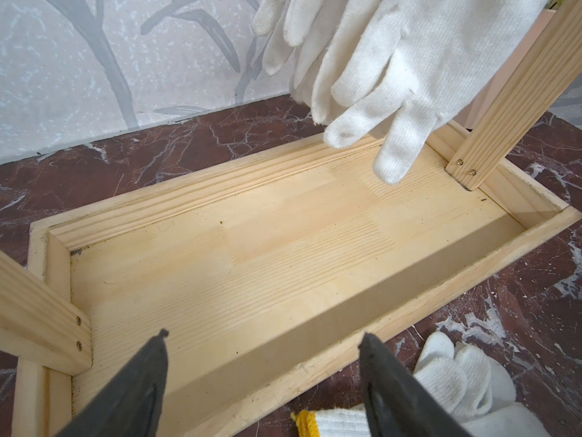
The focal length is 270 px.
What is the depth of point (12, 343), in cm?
16.8
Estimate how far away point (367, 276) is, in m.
0.303
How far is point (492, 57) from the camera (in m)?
0.168
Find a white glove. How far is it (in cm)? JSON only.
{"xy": [455, 15], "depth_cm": 17.1}
